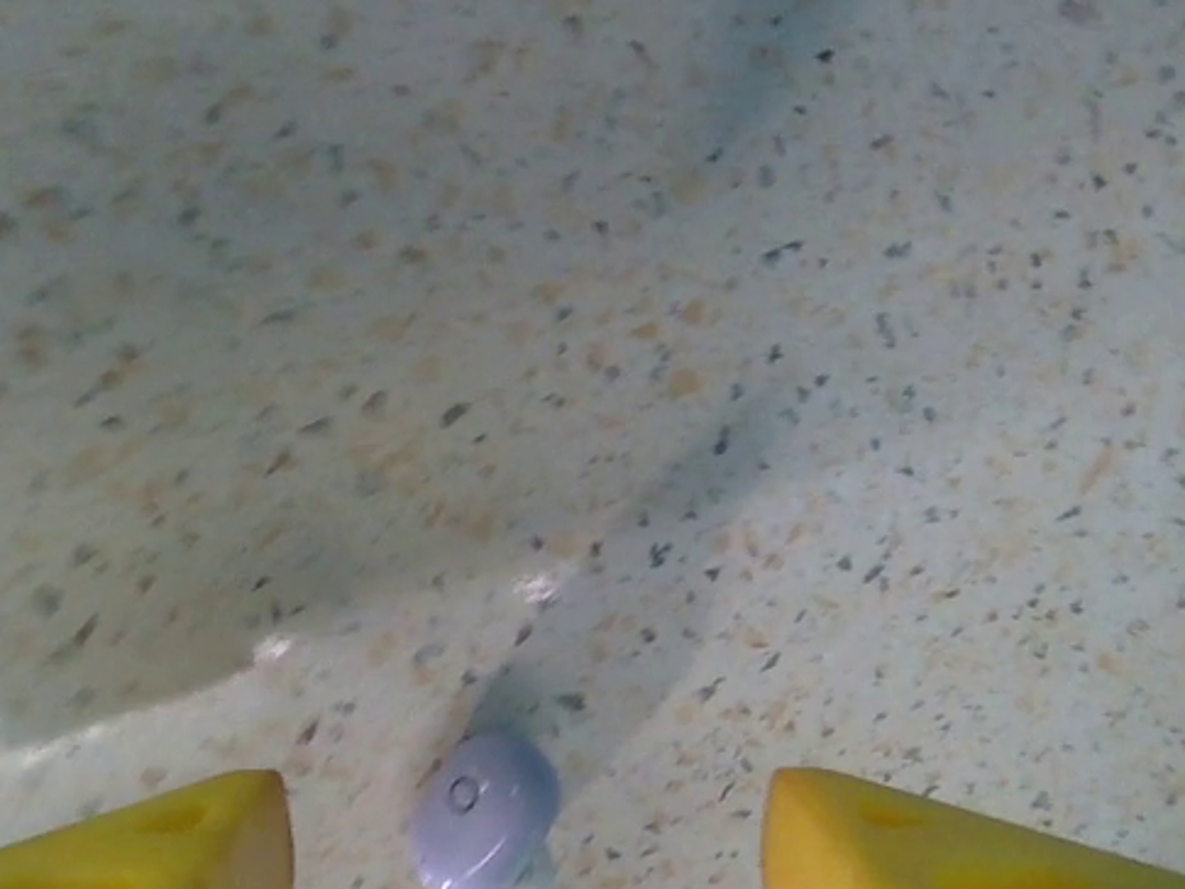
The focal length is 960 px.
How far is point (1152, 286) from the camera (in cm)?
14.2
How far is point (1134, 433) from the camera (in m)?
0.150
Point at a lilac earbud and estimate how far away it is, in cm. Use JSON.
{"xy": [487, 812], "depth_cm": 11.6}
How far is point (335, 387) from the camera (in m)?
0.105
